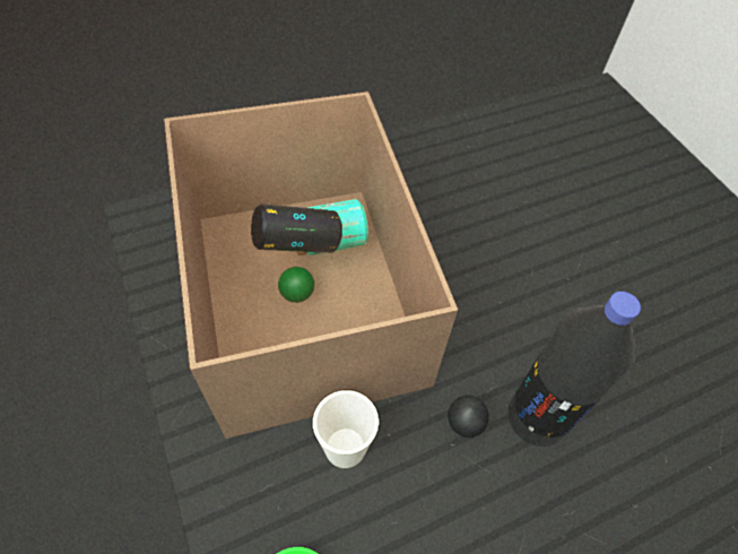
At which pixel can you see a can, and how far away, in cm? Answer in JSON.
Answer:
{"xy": [295, 228], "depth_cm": 81.2}

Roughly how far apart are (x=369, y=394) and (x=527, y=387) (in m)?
0.215

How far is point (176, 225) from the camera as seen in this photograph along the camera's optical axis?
0.709m

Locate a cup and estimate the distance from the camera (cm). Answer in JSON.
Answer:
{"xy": [345, 427], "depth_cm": 79.0}

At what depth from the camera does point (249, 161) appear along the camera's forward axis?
35.96 inches

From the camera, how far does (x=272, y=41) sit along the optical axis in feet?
8.855

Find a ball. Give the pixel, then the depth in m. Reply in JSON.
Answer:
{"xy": [296, 284], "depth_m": 0.863}

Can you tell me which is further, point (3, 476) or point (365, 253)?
point (3, 476)

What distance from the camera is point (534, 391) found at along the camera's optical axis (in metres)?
0.708

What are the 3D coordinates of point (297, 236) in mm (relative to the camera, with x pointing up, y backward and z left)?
(57, -816, 102)

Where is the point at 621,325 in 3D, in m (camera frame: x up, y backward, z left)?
(-0.048, -0.564, -0.254)

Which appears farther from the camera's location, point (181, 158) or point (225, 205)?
point (225, 205)

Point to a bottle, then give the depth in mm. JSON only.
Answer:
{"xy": [574, 370], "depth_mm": 611}

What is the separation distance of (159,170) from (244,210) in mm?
1365

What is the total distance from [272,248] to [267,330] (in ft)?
0.452

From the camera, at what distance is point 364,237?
926 millimetres

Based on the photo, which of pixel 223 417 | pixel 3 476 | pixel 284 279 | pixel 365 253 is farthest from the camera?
pixel 3 476

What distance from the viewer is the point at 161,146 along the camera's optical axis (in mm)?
2275

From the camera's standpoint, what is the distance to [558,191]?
1069 mm

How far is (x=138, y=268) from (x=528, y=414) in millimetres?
644

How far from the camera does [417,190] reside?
105.6 cm
